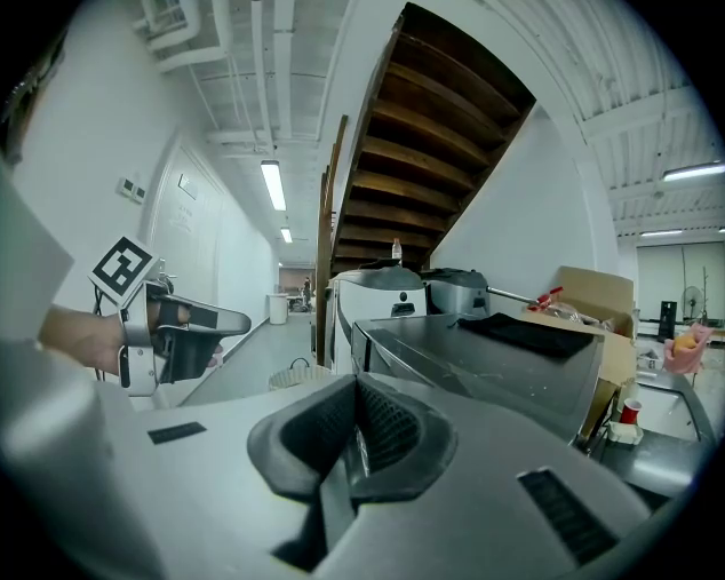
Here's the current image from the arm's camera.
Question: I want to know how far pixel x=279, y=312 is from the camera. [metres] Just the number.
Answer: 3.87

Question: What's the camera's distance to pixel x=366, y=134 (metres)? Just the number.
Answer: 0.98

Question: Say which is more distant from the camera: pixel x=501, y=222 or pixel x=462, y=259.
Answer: pixel x=462, y=259

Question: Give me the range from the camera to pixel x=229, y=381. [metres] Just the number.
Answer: 1.33

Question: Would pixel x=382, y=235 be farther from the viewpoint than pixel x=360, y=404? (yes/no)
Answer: Yes

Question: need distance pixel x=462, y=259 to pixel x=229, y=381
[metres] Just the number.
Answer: 2.67

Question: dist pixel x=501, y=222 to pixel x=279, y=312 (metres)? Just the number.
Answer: 4.30

